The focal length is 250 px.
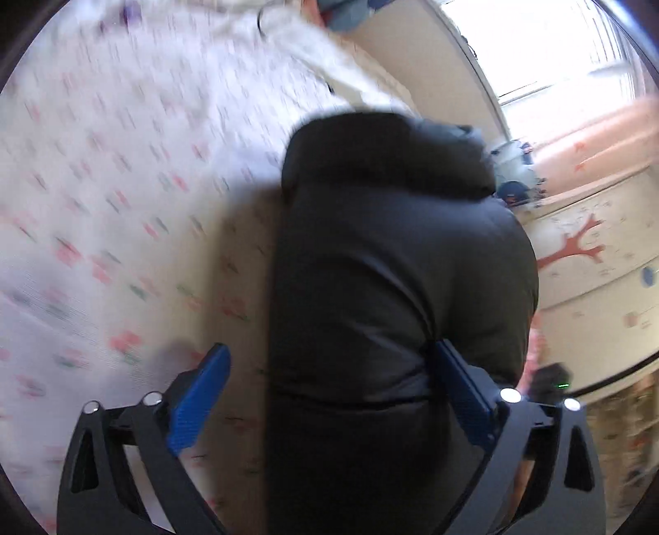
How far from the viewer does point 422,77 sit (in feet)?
2.450

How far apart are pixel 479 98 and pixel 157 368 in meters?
1.322

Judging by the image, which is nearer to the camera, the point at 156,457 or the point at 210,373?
the point at 156,457

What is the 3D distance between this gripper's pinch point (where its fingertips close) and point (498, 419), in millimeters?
91

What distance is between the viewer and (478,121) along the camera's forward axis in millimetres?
881

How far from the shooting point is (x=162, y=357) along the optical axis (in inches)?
4.34

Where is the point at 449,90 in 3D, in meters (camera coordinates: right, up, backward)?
(0.511, 0.798, -0.776)

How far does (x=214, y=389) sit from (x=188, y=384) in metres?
0.020

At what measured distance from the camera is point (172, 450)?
0.051m

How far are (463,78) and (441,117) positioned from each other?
0.772 feet

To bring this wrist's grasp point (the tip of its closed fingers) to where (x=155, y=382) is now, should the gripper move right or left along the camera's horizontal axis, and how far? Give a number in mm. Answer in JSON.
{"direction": "left", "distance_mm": 92}

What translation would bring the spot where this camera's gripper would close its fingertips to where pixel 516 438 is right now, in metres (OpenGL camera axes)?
(0.052, -0.010, 0.086)

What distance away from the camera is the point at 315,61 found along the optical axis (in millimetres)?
448

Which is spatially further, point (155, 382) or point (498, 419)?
point (155, 382)

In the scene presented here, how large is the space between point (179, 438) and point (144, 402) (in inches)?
0.67

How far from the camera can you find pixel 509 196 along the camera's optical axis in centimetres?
110.1

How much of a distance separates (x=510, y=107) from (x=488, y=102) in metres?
0.238

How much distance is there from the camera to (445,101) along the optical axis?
32.57 inches

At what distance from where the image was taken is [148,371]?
0.333 feet

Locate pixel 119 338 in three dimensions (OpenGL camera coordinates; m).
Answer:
(-0.110, -0.033, -0.094)

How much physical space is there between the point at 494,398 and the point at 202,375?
0.108 m

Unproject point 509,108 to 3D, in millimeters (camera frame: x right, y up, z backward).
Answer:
(936, 874, -846)

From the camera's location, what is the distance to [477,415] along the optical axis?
66 mm
